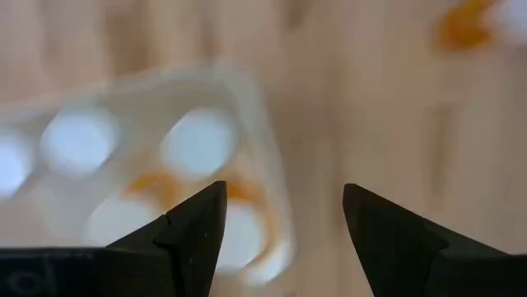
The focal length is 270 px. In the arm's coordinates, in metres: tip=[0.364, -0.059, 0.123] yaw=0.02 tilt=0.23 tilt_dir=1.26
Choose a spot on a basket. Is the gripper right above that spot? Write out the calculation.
Basket: at (256, 124)
Going straight down, the gripper lands at: (267, 154)
Offset right in the image ≈ -0.008 m
Offset up in the image ≈ 0.025 m
Image right, in the arm's axes = (cos(yaw), sin(yaw)) = (cos(0.02), sin(0.02)) = (1.000, 0.020)
Image up, in the arm's axes = (-sin(yaw), cos(yaw)) = (-0.020, 1.000)
Move = offset right × image right + offset up × image up = -0.008 × (1.000, 0.020) + 0.025 × (-0.020, 1.000) = (-0.009, 0.025) m
Target = tip + move = (0.364, -0.059) + (-0.009, 0.025) = (0.355, -0.034) m
Length of the move = √((-0.009)² + 0.025²) = 0.027 m
Lined up (within 0.02 m)? 0.027 ≥ 0.02, so no
